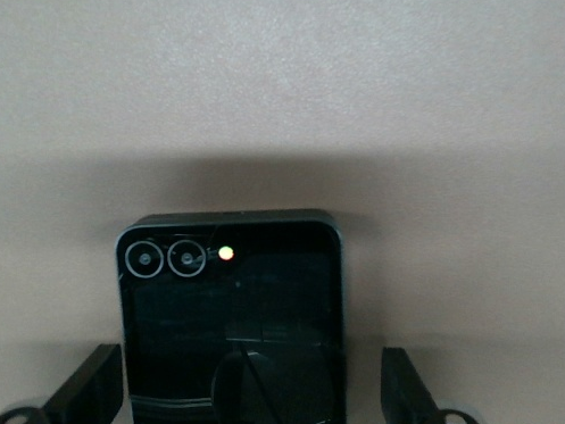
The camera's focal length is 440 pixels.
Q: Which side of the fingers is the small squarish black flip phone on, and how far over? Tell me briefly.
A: Something like 0.4 cm to the left.
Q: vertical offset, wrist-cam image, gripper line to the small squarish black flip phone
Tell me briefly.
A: About 2.0 cm up.
